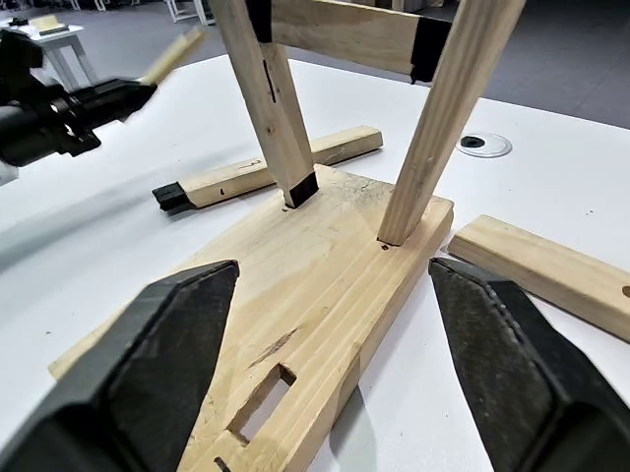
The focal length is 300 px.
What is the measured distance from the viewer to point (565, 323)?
0.175m

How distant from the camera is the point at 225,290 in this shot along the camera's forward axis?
94mm

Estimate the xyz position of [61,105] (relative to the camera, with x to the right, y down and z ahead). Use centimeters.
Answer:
(-23.7, -13.1, 26.7)

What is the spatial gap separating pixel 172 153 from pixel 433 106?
0.364 m

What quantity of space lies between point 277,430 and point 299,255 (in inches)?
4.19

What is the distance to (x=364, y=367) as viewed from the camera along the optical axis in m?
0.166

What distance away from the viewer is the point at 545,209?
24.7cm

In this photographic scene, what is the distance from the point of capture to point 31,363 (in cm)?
19.7

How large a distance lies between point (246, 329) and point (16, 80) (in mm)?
287

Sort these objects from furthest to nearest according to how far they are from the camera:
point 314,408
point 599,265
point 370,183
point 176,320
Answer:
point 370,183
point 599,265
point 314,408
point 176,320

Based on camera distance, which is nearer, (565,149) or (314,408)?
(314,408)

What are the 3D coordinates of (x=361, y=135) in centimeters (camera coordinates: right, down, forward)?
(4.3, -13.3, 34.3)

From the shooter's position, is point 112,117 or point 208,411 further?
point 112,117

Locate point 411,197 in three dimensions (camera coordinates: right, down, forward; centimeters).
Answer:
(5.1, -3.2, 17.5)

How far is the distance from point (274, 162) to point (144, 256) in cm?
14.3

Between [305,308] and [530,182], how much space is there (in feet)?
0.802

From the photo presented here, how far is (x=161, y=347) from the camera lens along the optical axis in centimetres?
6.1

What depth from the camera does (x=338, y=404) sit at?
0.489 ft

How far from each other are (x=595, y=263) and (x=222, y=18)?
0.856ft

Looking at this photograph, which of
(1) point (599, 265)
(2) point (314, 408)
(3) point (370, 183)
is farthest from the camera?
(3) point (370, 183)

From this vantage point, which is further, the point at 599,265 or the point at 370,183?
the point at 370,183

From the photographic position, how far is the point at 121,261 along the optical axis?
260mm

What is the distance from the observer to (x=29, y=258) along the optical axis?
27.5 cm
